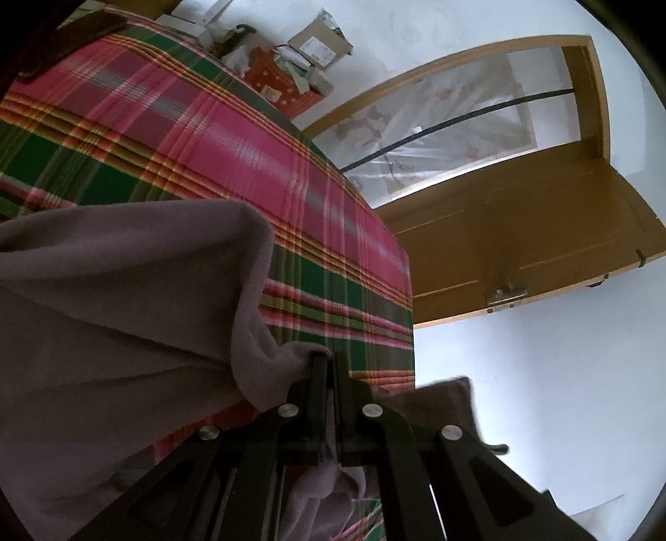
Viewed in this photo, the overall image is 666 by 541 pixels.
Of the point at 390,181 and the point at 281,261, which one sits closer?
the point at 281,261

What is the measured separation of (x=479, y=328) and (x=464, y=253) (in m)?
0.39

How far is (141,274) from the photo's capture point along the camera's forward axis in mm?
115

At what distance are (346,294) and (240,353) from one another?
19.5cm

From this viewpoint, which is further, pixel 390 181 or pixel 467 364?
pixel 390 181

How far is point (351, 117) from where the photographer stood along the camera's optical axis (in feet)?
4.04

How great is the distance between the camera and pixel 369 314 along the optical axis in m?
0.34

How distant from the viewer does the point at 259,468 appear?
5.2 centimetres

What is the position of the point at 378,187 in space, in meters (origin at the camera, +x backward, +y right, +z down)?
(-1.702, 0.349, -0.746)

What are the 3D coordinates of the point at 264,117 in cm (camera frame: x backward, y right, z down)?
(-25.7, -8.2, -21.6)

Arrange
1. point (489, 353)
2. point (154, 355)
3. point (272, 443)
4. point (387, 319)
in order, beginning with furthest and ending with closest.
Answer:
point (489, 353) → point (387, 319) → point (154, 355) → point (272, 443)

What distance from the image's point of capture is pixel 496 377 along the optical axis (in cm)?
98.3

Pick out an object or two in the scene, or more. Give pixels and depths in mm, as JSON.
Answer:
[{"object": "soft mauve fleece garment", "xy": [125, 291], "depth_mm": 109}]

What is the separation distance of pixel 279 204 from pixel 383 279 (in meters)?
0.22

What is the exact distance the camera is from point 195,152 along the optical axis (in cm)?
17.3

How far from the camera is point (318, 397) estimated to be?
9.0 cm

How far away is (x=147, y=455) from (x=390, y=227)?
1639mm

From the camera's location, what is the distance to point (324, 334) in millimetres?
258
